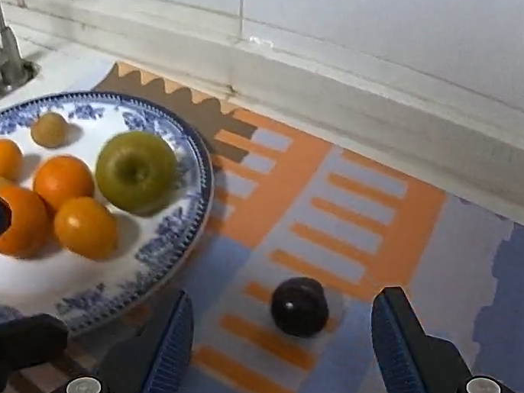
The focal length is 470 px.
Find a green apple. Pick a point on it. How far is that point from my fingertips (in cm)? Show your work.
Where the fingertips would meet: pixel (286, 302), depth ≈ 12.9 cm
Green apple: pixel (136, 171), depth ≈ 25.7 cm
Forward = object depth - fingertip depth = 25.7 - 12.9 = 12.8 cm
Right of the fingertips ≈ -8.3 cm
Down from the fingertips ≈ -3.7 cm
Distance = √(forward² + right² + down²) = √(12.8² + (-8.3)² + (-3.7)²) = 15.7 cm
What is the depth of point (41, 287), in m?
0.228
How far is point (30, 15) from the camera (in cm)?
47.0
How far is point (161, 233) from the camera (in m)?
0.259
